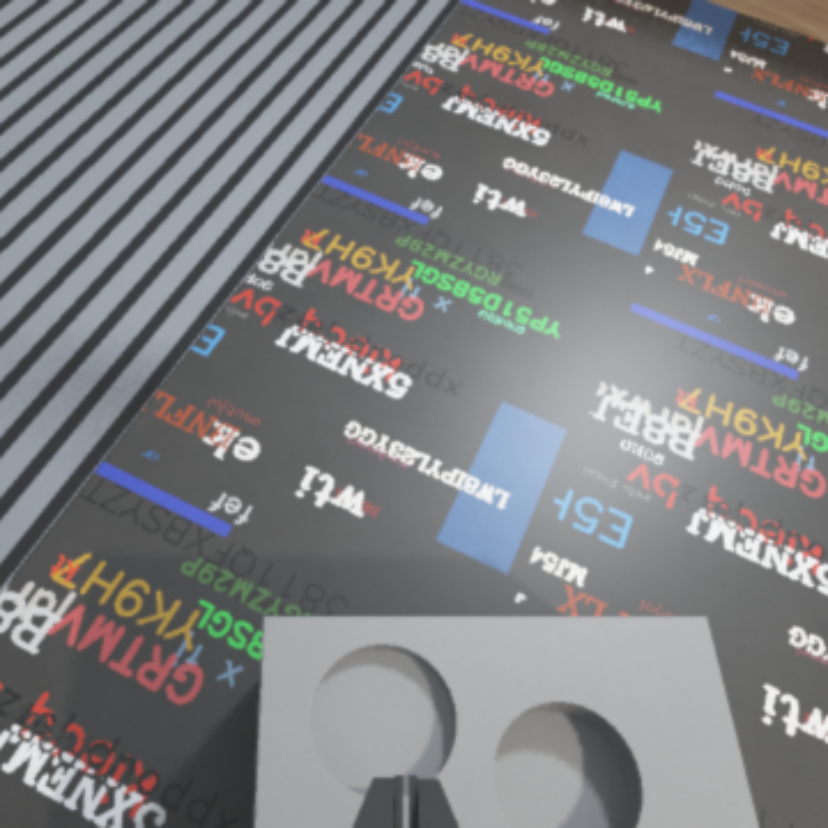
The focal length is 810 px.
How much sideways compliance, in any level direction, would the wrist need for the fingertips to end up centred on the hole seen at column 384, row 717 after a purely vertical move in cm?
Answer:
~3.3 cm.
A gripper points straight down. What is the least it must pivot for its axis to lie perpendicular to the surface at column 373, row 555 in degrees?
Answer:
~0 deg.
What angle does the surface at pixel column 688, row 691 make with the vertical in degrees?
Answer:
~90 deg.
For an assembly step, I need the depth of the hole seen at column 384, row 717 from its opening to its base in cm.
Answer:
~0.6 cm.
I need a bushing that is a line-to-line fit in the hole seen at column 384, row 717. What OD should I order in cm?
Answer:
~4.3 cm.
